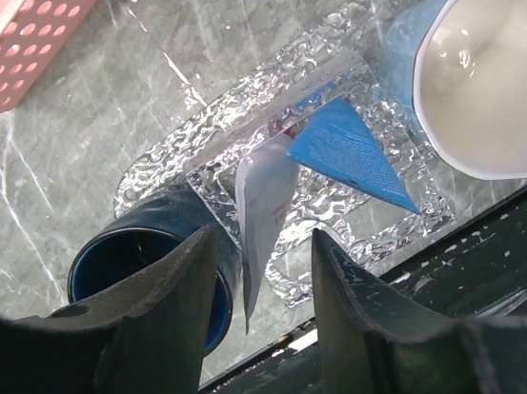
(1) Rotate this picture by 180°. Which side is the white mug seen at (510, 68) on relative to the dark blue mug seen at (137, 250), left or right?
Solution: left
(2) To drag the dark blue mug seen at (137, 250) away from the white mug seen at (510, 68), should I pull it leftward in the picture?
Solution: yes
